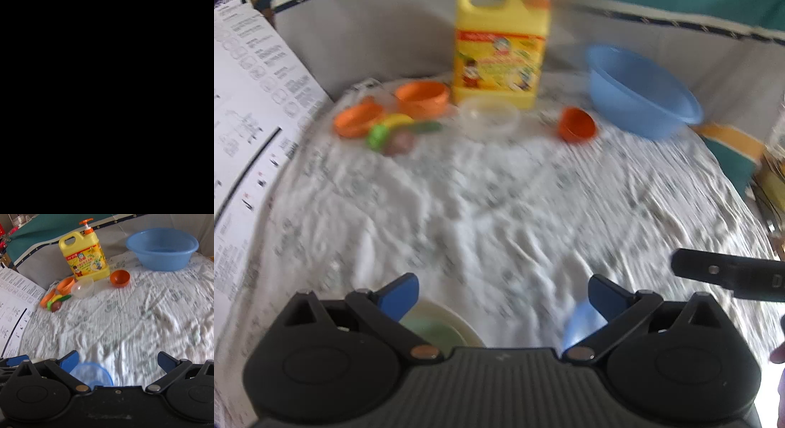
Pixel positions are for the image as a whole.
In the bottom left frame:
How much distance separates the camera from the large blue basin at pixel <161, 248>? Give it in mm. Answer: Approximately 452 millimetres.
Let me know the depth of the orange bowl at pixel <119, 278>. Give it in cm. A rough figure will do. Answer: Approximately 40 centimetres.
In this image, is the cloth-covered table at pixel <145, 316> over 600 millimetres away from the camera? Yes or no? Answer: No.
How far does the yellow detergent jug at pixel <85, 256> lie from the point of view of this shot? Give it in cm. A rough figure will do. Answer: Approximately 41 centimetres.
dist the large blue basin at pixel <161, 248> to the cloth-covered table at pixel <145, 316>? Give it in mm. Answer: Approximately 393 millimetres.
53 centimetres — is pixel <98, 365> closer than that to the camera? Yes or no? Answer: Yes.
